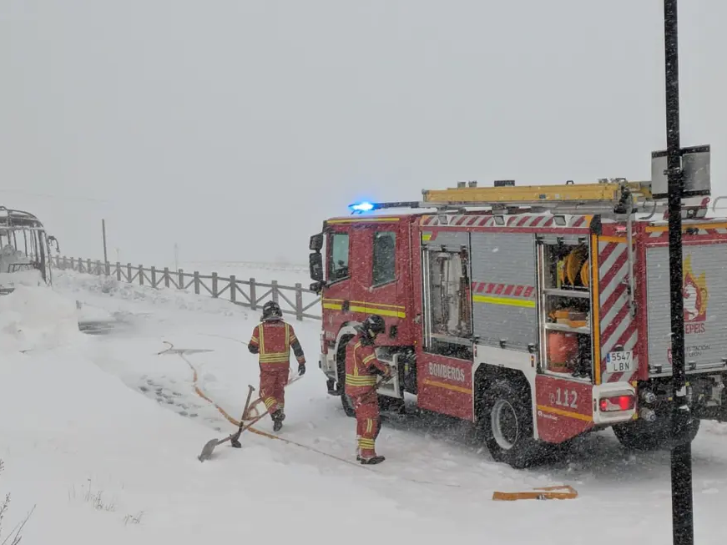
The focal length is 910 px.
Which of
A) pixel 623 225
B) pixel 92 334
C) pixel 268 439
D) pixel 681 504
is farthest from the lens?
pixel 92 334

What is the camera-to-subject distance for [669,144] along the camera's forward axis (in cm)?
531

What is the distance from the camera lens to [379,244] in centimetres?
1108

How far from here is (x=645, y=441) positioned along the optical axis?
9229mm

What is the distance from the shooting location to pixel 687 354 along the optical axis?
8.27 metres

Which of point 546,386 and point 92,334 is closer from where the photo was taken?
point 546,386

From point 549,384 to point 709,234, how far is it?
1979 millimetres

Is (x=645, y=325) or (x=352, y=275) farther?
(x=352, y=275)

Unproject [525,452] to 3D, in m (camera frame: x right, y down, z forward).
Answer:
(1.55, 1.73, 8.77)

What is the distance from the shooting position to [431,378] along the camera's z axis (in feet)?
33.3

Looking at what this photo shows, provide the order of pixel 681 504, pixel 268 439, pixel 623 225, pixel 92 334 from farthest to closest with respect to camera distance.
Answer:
pixel 92 334, pixel 268 439, pixel 623 225, pixel 681 504

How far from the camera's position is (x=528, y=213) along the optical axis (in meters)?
9.05

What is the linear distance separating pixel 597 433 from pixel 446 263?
2715mm

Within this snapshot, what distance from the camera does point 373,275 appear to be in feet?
36.6

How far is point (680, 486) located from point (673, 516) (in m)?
0.18

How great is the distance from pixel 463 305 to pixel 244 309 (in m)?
15.7

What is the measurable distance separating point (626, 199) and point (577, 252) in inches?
27.0

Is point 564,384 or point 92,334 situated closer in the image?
point 564,384

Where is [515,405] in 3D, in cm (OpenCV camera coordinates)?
(148, 129, 889)

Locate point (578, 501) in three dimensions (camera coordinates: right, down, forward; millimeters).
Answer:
(1810, 1923, 7692)

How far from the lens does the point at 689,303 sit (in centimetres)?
825

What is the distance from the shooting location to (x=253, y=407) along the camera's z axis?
33.9 feet

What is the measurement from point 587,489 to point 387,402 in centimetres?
409
